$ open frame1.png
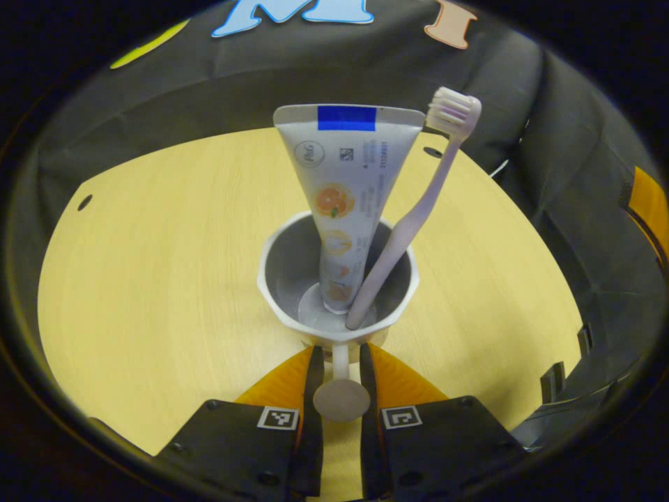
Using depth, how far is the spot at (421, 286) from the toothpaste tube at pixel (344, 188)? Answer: 8.2 inches
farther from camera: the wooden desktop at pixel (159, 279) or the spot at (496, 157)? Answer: The spot at (496, 157)
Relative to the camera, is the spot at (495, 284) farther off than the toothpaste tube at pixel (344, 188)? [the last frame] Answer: Yes
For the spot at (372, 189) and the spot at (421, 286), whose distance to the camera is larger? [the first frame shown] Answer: The spot at (421, 286)
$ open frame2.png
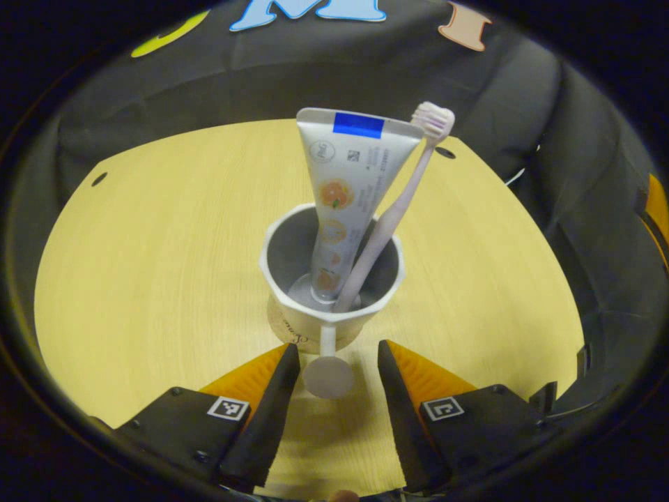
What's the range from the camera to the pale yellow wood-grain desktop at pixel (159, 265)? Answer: 8.3 inches
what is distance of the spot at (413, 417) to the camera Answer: 2.3 inches
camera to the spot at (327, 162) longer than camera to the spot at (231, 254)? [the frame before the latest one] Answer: No
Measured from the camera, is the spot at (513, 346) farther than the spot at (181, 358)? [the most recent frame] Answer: Yes
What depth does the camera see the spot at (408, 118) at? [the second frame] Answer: 18.6 inches
